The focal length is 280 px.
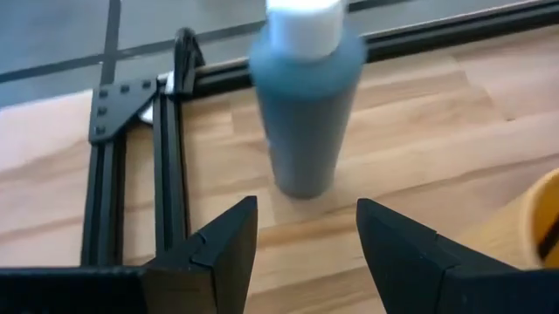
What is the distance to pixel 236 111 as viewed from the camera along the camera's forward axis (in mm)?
273

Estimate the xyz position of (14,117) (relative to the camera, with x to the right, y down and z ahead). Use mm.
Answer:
(-272, -43, 285)

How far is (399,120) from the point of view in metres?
0.26

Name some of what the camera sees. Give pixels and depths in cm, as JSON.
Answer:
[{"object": "white cap", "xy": [306, 30], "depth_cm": 10.1}, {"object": "black frame rail", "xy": [170, 166], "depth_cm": 22.8}]

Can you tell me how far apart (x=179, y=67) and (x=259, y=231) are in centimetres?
16.1

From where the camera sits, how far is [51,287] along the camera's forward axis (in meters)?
0.04

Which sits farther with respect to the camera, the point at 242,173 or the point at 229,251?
the point at 242,173

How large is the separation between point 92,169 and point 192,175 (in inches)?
3.14

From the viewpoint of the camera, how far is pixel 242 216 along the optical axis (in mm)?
87

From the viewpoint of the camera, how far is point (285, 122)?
0.437 feet

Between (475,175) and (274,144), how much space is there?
0.18 meters

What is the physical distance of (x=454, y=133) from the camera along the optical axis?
0.812 feet

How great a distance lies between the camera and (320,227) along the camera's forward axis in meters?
0.22

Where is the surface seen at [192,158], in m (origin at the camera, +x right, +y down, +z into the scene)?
(-0.080, -0.001, 0.254)

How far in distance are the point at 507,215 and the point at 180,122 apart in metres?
0.25

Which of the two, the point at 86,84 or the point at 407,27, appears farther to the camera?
the point at 86,84

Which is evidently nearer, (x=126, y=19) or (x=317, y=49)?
(x=317, y=49)

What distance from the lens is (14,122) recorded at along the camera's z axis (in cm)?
28.1
